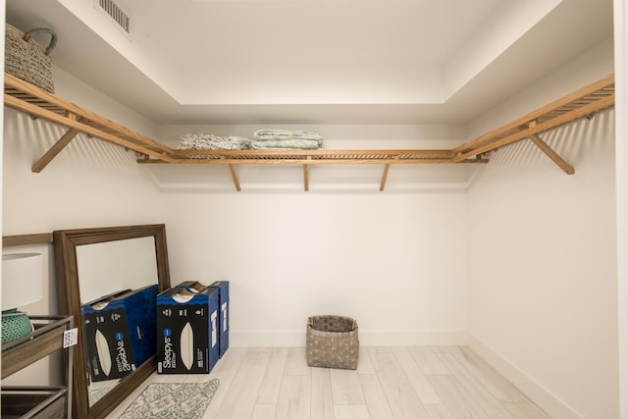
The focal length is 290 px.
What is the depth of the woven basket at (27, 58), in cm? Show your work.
Edge pixels: (45, 28), (45, 91)
Actual size ≈ 25.8 cm
Size in pixels = 91 - 28 = 63 px
Depth = focal length · actual size / size in pixels = 290 · 25.8 / 63 = 118.8 cm
